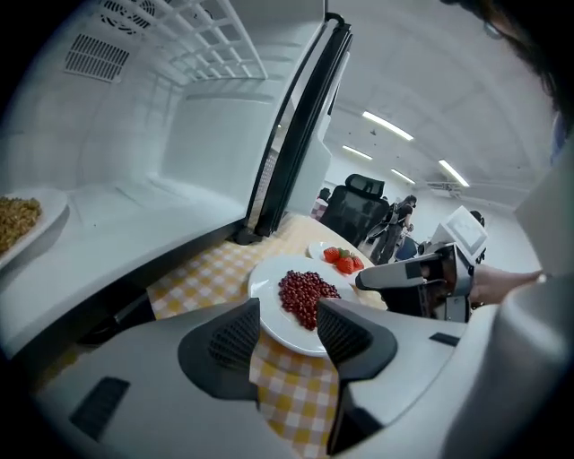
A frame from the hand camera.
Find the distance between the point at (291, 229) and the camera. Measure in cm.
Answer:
37.4
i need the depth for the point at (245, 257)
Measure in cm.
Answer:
19.8
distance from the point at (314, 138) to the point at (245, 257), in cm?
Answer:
22.9
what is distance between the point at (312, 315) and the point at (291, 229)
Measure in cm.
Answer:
26.0
